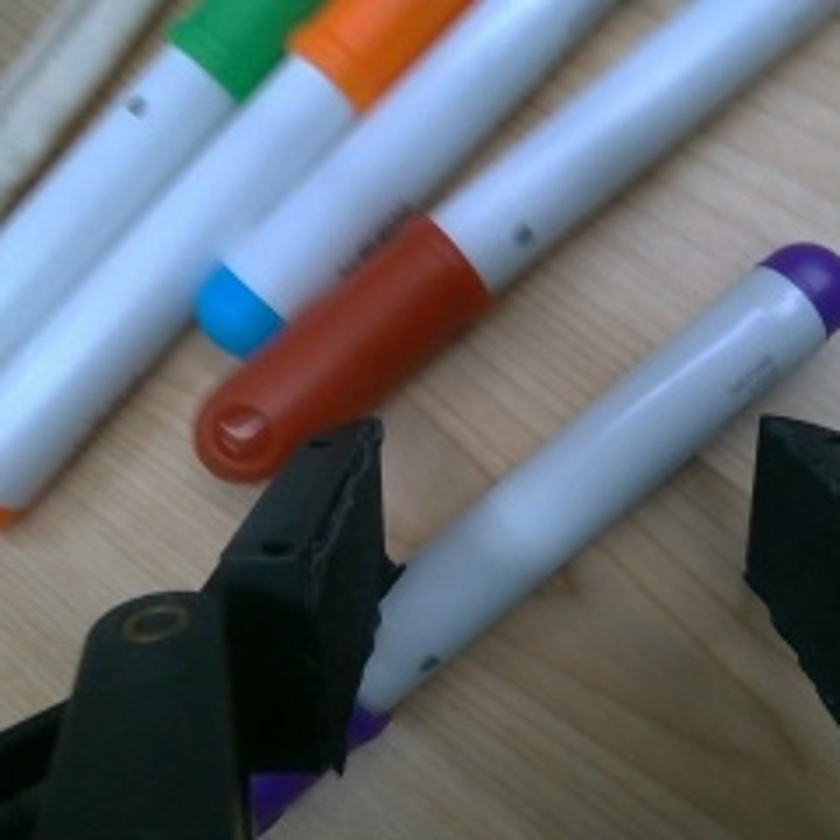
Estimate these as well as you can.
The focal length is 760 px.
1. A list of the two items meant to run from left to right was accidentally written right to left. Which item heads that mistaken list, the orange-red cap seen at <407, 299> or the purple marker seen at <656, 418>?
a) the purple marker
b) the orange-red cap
a)
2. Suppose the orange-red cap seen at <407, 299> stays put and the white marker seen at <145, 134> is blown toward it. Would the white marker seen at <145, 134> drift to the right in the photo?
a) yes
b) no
a)
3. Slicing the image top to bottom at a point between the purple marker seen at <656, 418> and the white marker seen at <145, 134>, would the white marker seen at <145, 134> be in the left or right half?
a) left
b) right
a)
